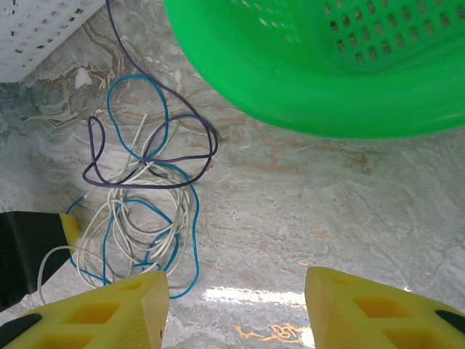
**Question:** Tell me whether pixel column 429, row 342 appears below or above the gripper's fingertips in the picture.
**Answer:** Below

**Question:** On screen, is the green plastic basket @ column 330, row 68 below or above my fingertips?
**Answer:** Above

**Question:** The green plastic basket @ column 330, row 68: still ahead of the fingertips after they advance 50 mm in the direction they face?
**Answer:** Yes

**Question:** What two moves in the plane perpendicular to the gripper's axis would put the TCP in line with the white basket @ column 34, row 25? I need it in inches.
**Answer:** 5.9 in left and 3.3 in up

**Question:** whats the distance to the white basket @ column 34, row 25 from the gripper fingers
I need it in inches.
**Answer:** 9.6 in

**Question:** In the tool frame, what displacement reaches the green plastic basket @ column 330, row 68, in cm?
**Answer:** 5.3 cm right, 5.8 cm up and 9.7 cm forward

